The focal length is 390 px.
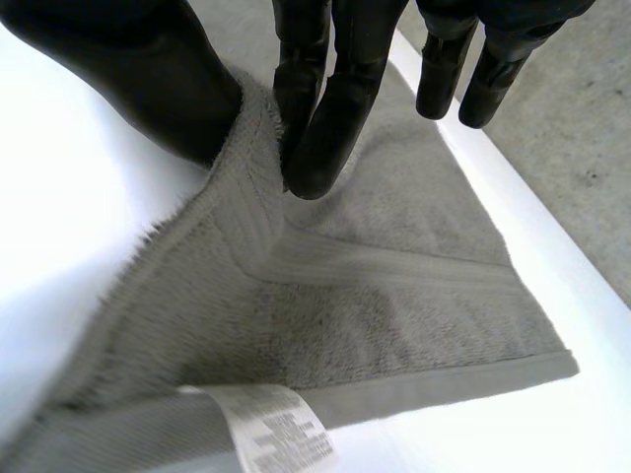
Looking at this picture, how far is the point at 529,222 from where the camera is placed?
20.64 inches

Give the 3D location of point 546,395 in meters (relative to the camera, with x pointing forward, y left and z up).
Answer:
(0.311, -0.190, -0.131)

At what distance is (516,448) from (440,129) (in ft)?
1.313

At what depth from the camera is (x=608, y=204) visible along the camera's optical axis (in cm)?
55.8

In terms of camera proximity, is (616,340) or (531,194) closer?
(616,340)

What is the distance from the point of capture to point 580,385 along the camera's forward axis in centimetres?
35.0

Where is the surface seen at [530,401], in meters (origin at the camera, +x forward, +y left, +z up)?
(0.298, -0.169, -0.130)

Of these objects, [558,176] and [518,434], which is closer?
[518,434]

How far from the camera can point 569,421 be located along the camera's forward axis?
316 mm

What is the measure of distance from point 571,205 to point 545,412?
1.317 ft

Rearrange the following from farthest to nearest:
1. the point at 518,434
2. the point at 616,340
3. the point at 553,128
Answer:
the point at 553,128, the point at 616,340, the point at 518,434

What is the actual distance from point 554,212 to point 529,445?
440mm

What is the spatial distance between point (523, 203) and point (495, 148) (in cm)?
14.1

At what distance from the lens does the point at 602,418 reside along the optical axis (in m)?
0.342

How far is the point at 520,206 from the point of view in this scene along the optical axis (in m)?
0.541

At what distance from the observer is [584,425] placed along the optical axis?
0.324 meters

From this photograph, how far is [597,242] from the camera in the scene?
0.570 m
